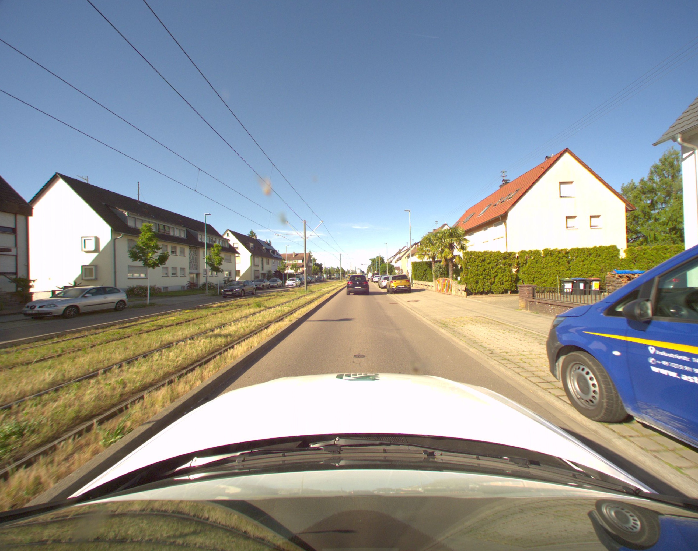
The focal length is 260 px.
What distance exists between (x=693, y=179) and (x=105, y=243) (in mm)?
38127

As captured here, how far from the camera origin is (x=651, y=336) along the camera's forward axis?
209cm

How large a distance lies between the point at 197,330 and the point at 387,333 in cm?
541

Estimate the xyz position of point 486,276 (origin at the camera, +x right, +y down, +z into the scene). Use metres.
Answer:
(7.74, 0.16, 15.27)

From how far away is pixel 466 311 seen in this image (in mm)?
10047

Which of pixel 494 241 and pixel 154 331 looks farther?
pixel 494 241

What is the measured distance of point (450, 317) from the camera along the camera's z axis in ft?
29.6

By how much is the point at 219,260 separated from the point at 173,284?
1243 cm

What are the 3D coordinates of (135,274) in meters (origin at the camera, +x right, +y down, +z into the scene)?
(-22.59, 0.04, 26.99)

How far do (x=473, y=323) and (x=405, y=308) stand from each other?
179 inches

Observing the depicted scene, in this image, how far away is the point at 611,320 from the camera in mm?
2415

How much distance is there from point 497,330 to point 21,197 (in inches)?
1179

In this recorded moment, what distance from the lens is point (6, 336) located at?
7887 mm

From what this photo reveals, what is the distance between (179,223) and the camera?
3748cm

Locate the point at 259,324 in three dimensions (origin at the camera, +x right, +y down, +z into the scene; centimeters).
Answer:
(-305, 162, 844)

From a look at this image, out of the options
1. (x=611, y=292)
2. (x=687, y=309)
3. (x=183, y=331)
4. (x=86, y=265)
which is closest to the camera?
(x=687, y=309)

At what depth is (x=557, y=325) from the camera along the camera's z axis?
10.2 ft

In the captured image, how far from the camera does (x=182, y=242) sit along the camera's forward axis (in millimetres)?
33259

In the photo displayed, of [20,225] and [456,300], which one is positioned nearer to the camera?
[456,300]

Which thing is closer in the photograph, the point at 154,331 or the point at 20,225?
the point at 154,331

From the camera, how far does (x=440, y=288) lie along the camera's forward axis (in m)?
19.6

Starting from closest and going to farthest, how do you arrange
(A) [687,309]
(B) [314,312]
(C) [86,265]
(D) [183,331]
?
1. (A) [687,309]
2. (D) [183,331]
3. (B) [314,312]
4. (C) [86,265]

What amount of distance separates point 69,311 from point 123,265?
16633 millimetres
